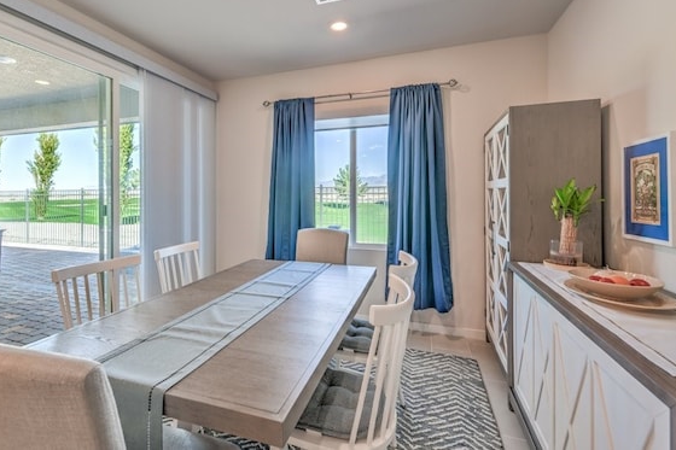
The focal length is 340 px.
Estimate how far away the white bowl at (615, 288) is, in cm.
122.9
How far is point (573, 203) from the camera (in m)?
1.79
